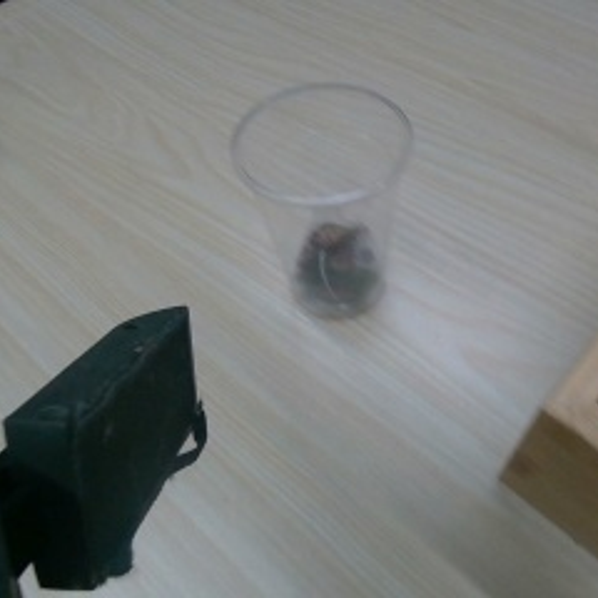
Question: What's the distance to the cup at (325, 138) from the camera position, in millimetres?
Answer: roughly 240 millimetres

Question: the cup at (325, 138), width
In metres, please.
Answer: roughly 0.06 metres

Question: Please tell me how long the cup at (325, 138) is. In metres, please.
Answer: roughly 0.10 metres

